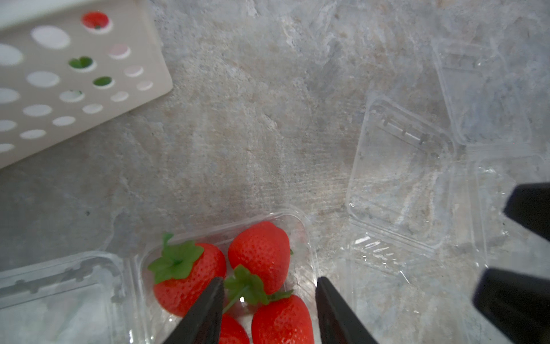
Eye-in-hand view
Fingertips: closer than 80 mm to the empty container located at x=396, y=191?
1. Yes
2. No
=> 2. No
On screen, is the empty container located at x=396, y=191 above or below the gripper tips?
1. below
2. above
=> 2. above
